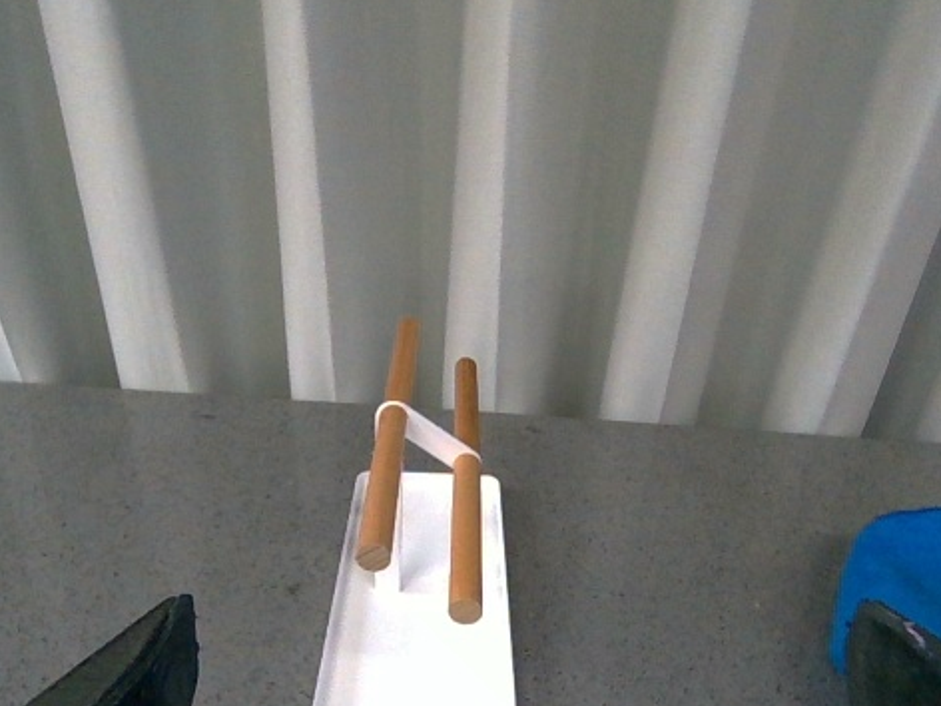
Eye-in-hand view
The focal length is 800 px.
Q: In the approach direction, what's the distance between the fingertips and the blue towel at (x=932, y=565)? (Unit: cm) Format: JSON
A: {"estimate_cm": 28}
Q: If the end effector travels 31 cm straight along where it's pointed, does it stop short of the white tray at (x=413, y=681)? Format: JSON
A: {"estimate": false}
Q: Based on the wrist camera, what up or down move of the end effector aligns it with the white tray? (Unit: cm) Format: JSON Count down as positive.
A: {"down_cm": 26}
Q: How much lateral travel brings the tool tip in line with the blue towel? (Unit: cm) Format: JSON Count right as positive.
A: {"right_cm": 27}
